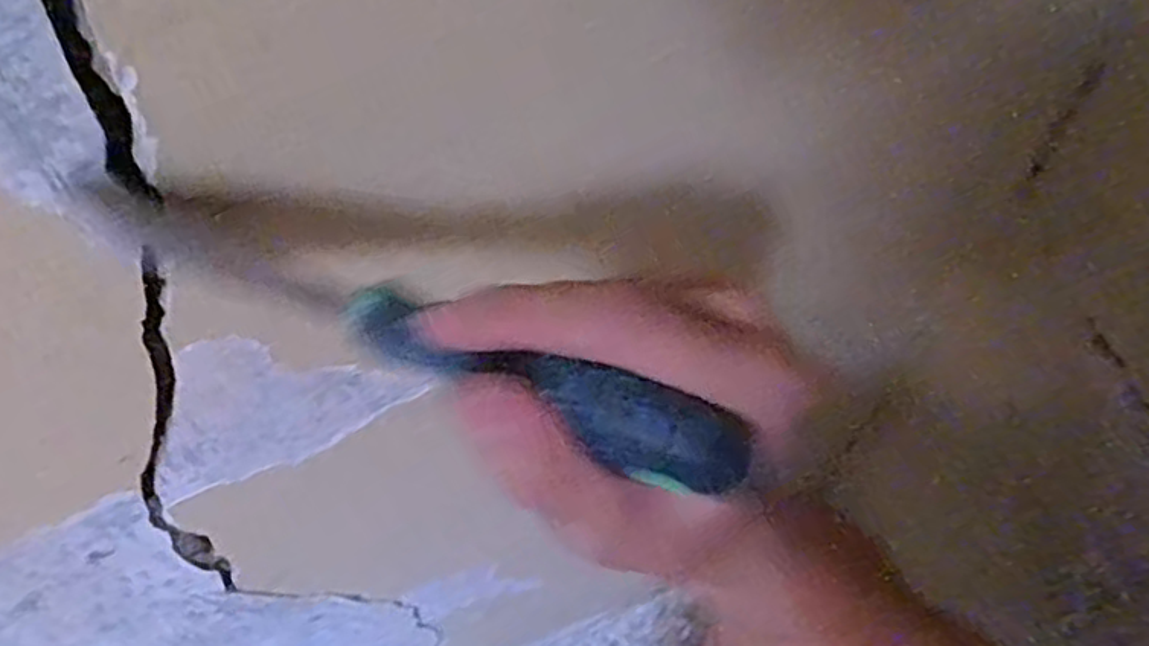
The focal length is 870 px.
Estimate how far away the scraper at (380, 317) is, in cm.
23.1
